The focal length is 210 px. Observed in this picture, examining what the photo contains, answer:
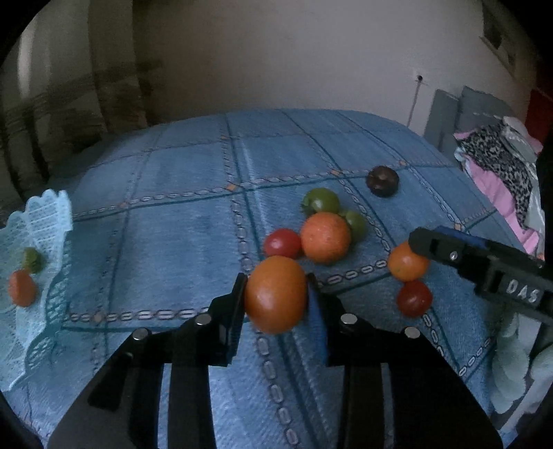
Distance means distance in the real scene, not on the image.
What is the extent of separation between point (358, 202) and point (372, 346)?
179 millimetres

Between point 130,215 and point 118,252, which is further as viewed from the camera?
point 130,215

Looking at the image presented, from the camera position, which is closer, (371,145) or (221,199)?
(221,199)

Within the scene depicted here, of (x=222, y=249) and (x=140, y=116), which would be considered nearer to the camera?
(x=222, y=249)

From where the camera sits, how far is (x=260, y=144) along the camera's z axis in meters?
0.29

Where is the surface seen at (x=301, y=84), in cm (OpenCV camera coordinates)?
(14.6, -74.8, 93.7)

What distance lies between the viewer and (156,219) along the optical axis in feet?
0.60

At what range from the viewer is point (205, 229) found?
18.2 centimetres

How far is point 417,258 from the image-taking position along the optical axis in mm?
129

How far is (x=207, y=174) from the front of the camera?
0.24m

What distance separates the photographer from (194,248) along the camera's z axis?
0.547 feet

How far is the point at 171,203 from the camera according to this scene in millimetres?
200

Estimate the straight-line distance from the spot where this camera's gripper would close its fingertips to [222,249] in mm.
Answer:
59

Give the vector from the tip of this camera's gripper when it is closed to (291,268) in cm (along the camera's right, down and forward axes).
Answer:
(0.9, -1.2, -2.0)

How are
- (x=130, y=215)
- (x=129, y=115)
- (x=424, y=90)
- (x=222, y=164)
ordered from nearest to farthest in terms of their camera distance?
(x=130, y=215) → (x=222, y=164) → (x=129, y=115) → (x=424, y=90)

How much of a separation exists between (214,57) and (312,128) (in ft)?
2.72

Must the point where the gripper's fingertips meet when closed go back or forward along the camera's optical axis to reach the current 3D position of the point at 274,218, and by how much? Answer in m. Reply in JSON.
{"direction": "forward", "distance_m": 0.065}

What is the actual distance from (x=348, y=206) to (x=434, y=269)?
11.3 centimetres

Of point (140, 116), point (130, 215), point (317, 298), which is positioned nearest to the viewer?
point (317, 298)

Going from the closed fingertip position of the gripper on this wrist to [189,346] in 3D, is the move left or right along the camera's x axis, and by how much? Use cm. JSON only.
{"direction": "left", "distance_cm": 2.9}

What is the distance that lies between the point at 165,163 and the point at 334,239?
23.3cm

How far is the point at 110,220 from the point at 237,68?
100.2 cm

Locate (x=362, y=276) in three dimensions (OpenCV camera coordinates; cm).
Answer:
(7.1, 4.0, 15.7)

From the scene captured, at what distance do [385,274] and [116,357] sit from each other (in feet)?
0.61

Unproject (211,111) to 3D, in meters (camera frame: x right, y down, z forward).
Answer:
(-0.324, -0.596, 0.953)

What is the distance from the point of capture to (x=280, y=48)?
2.553ft

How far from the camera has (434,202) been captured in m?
0.22
